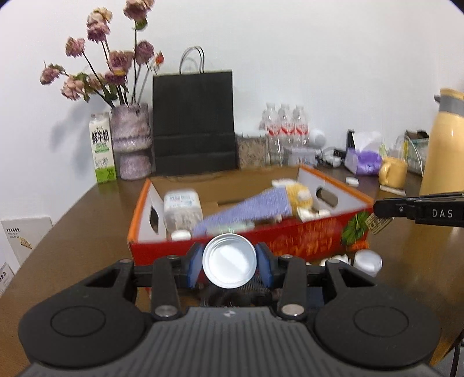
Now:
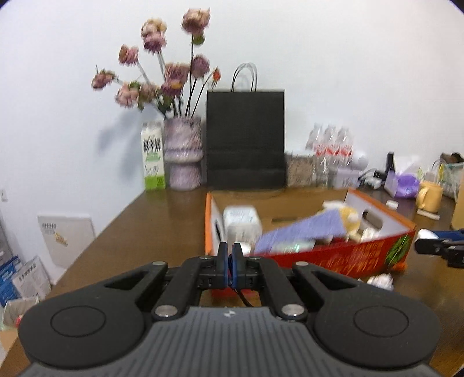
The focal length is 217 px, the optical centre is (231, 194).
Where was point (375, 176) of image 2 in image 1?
[334, 154]
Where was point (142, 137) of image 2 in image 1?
[90, 129]
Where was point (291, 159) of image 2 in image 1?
[242, 140]
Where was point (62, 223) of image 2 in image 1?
[24, 227]
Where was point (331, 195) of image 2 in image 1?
[281, 173]
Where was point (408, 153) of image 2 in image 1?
[369, 130]
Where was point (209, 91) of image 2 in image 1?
[154, 76]
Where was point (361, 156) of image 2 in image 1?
[318, 134]
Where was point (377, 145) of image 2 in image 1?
[336, 123]
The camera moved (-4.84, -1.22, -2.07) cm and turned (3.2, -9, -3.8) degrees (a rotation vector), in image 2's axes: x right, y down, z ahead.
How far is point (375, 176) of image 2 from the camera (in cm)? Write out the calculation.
Match in image 1: (334, 154)
Lens distortion: too large to triangulate
Depth ≈ 79.2 cm
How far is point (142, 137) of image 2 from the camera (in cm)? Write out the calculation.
Match in image 1: (90, 129)
Lens distortion: too large to triangulate
Depth ≈ 66.3 cm
